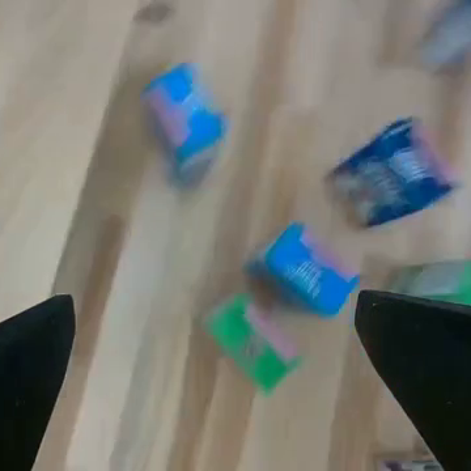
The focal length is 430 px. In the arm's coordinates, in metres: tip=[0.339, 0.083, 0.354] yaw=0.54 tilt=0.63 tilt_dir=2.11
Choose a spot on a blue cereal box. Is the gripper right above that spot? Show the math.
Blue cereal box: at (190, 122)
Spot straight below the gripper: (186, 349)
Error right in the picture ≈ 0.002 m
Error up in the picture ≈ 0.181 m
Picture right, in the arm's axes = (cos(yaw), sin(yaw)) = (cos(0.54), sin(0.54)) = (0.858, 0.514)
Picture up, in the arm's axes = (-sin(yaw), cos(yaw)) = (-0.514, 0.858)
Move = error right × picture right + error up × picture up = 0.002 × (0.858, 0.514) + 0.181 × (-0.514, 0.858) = (-0.091, 0.156) m
Target = tip + move = (0.339, 0.083) + (-0.091, 0.156) = (0.248, 0.239) m
Distance to move = √((-0.091)² + 0.156²) = 0.181 m
Lined up (within 0.02 m)? 0.181 ≥ 0.02, so no
